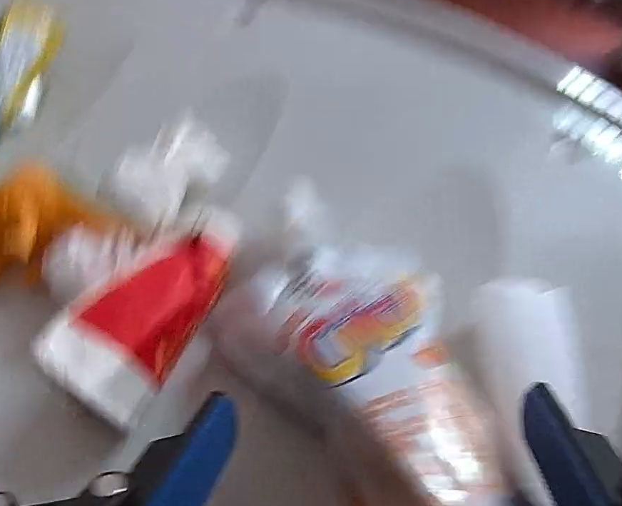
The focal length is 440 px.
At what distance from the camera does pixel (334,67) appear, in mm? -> 244 mm, roughly.
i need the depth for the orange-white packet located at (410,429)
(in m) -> I'd estimate 0.098 m.
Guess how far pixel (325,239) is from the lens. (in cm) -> Depth: 18.0 cm.
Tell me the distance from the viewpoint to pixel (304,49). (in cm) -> Its depth is about 25.4 cm.
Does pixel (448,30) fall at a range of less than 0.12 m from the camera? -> No
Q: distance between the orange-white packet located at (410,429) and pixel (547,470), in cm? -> They're about 3.5 cm apart.
